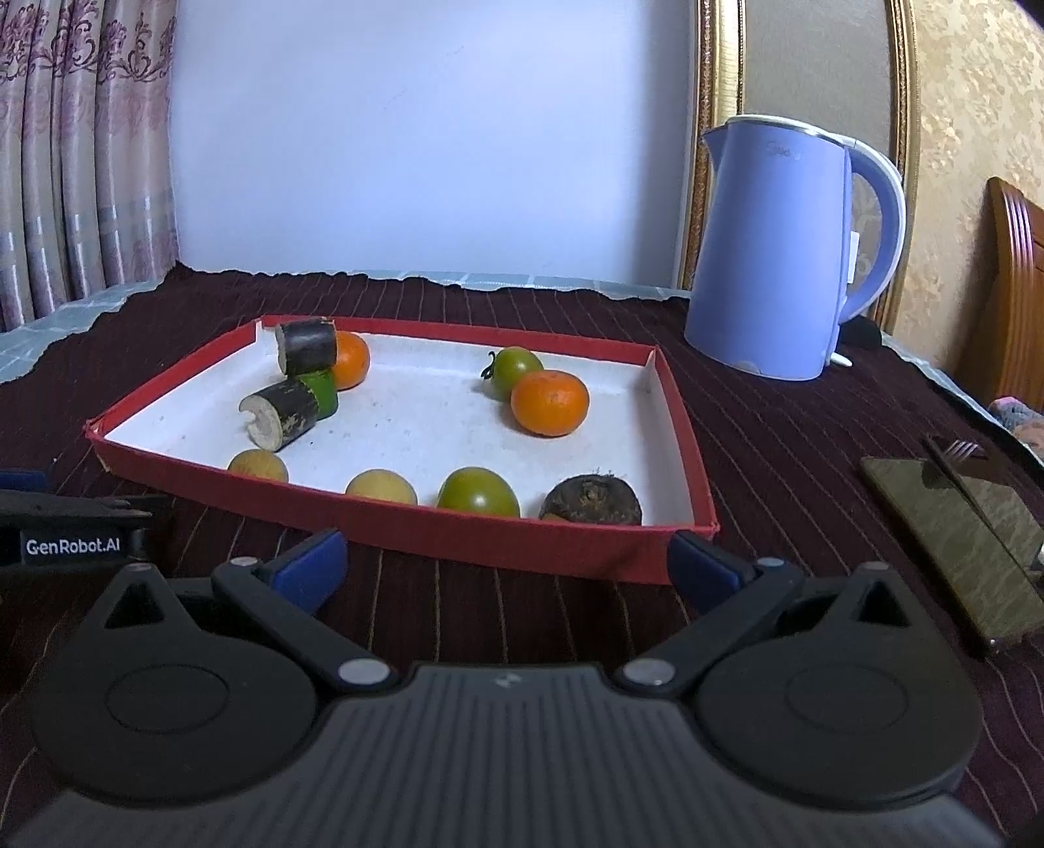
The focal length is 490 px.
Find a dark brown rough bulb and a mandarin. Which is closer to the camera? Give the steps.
Dark brown rough bulb: at (591, 499), depth ≈ 19.6 cm
Mandarin: at (350, 359), depth ≈ 31.3 cm
Compare the depths: 19.6 < 31.3
Answer: dark brown rough bulb
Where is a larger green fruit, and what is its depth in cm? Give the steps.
Location: (478, 493)
Edges: (441, 486), (515, 495)
Span in pixels = √((515 - 441)² + (495 - 486)²) = 75 px
Physical span ≈ 3.0 cm
Depth = focal length × physical span / span in pixels = 490 × 3.0 / 75 = 19.6 cm
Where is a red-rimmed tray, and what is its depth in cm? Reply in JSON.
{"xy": [366, 503], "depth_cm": 17.7}
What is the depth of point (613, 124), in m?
0.730
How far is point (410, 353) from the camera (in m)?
0.354
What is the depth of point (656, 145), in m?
0.729
